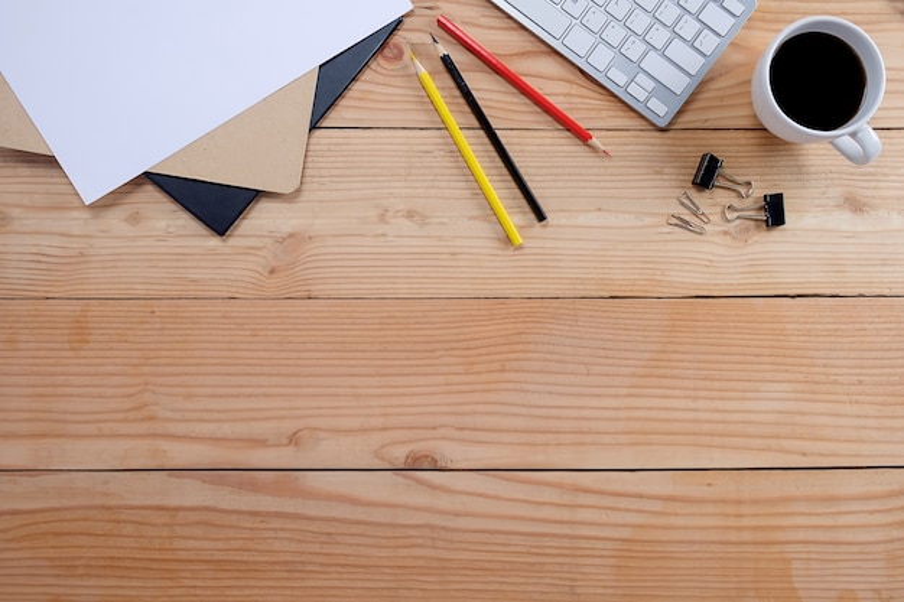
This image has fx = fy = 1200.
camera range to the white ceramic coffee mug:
90.5 cm
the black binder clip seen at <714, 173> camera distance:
93.1 cm
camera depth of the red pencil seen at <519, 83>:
93.5 cm
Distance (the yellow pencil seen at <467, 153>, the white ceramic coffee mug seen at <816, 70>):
27.0 cm
